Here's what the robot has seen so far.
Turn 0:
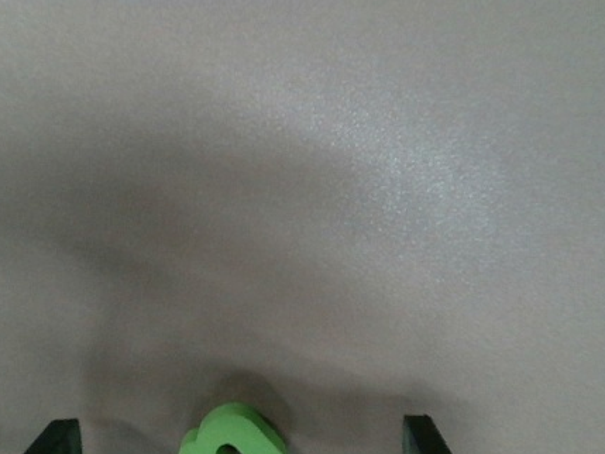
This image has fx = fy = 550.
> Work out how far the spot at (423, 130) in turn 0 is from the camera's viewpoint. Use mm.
146 millimeters
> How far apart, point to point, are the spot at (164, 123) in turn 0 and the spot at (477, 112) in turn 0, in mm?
83 millimeters
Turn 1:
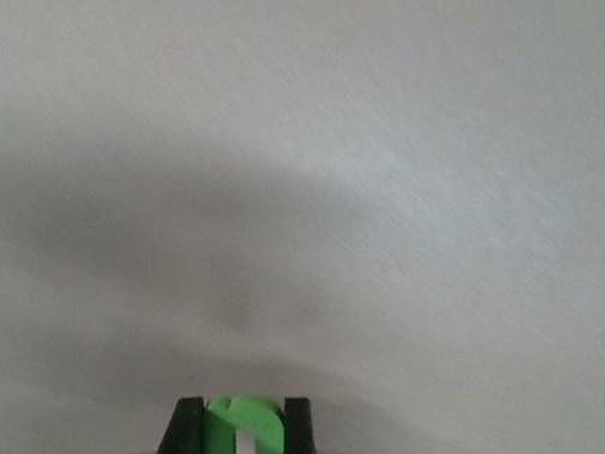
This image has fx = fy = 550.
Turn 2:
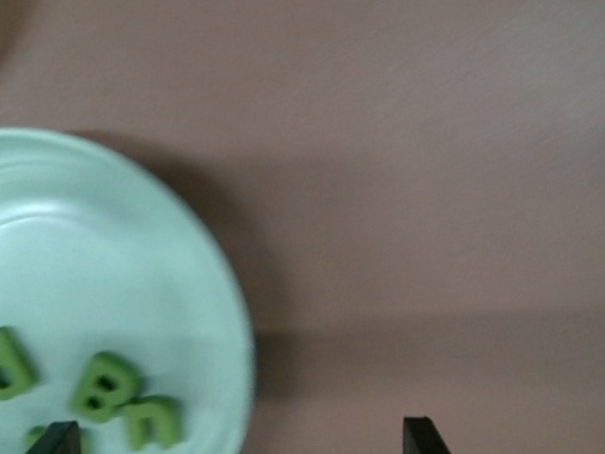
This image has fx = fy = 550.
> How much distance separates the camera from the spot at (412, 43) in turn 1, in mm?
173 millimeters
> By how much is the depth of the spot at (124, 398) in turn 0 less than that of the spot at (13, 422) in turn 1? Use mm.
25 millimeters
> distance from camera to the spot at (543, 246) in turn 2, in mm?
237 millimeters
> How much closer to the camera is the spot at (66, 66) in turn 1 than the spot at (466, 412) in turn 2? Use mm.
84 millimeters
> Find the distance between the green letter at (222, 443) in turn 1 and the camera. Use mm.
145 millimeters
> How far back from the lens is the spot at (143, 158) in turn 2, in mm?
241 millimeters
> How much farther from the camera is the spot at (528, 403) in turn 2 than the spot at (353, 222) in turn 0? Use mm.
102 millimeters
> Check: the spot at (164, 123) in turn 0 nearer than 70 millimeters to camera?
Nope
